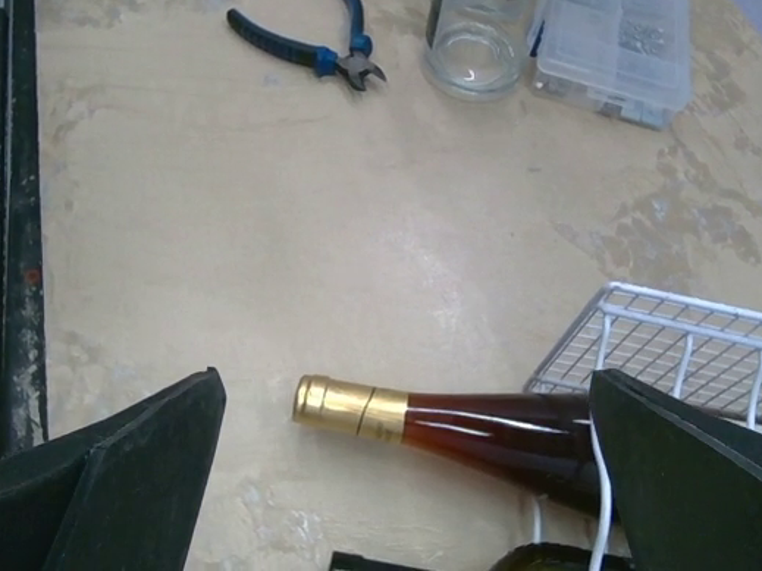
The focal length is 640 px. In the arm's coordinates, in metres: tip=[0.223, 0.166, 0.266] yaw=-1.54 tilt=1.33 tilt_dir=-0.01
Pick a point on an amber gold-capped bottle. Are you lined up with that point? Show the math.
Amber gold-capped bottle: pixel (429, 420)
Going straight down, the gripper lands at: (339, 544)
Error right in the image ≈ 0.043 m
Error up in the image ≈ 0.056 m
Image right, in the arm's axes = (cos(yaw), sin(yaw)) = (cos(-1.54), sin(-1.54)) = (0.031, -1.000)
Image up, in the arm's axes = (-sin(yaw), cos(yaw)) = (1.000, 0.031)
Move = error right × image right + error up × image up = 0.043 × (0.031, -1.000) + 0.056 × (1.000, 0.031) = (0.057, -0.041) m
Goal = tip + move = (0.223, 0.166) + (0.057, -0.041) = (0.280, 0.125) m
Length of the move = √(0.057² + (-0.041)²) = 0.070 m
Lined up (within 0.02 m)? 0.070 ≥ 0.02, so no
